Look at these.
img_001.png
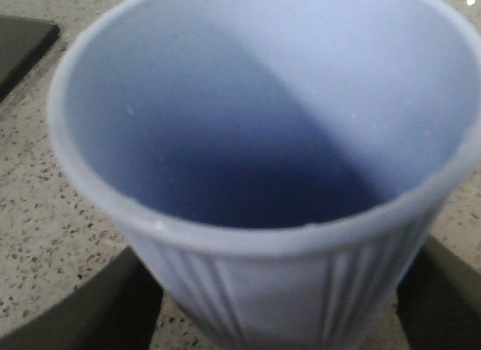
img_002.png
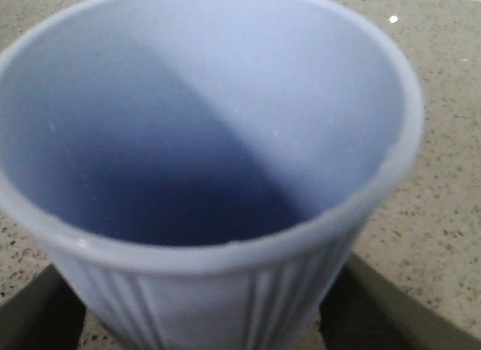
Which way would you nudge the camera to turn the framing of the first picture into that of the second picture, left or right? right
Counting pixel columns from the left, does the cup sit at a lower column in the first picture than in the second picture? no
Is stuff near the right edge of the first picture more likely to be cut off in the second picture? no
